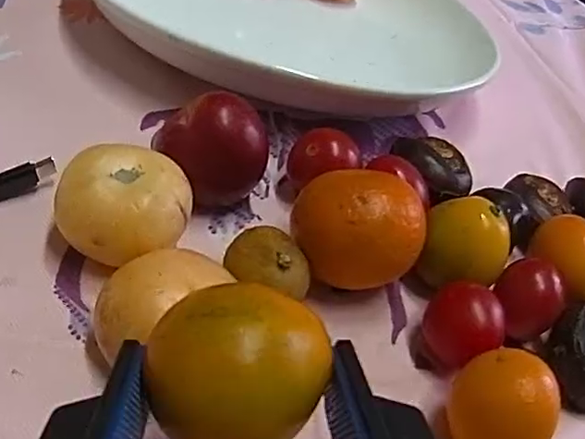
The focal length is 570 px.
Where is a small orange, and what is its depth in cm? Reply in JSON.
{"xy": [359, 224], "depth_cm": 17.5}
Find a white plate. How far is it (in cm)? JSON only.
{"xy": [394, 49], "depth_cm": 33.6}
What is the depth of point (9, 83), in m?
0.24
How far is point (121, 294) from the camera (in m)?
0.15
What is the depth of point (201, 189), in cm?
19.7
